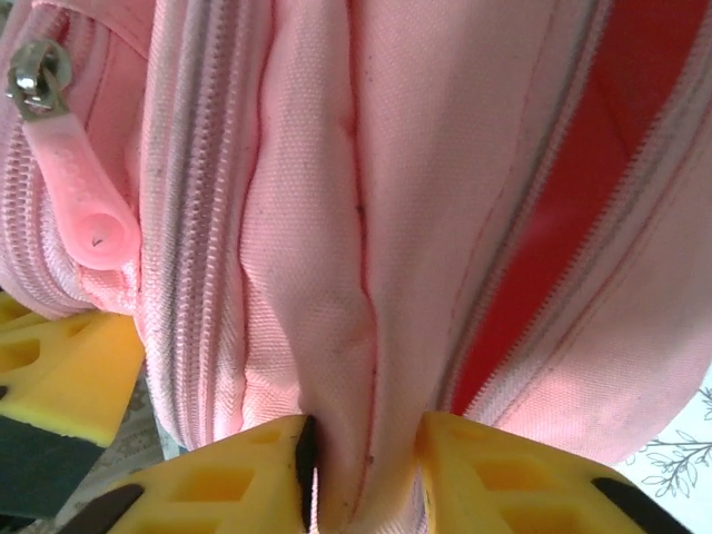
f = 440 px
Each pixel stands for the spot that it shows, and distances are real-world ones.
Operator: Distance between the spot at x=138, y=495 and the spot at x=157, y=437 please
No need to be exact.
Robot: That's roughly 72 centimetres.
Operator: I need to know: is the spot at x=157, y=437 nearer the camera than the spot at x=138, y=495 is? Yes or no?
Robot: no
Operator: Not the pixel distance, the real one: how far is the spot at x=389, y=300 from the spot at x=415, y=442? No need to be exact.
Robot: Approximately 3 centimetres.
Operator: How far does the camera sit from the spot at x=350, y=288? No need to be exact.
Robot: The camera is 8 centimetres from the spot at x=350, y=288.
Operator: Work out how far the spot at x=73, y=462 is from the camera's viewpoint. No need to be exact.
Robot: It's roughly 12 centimetres from the lens.
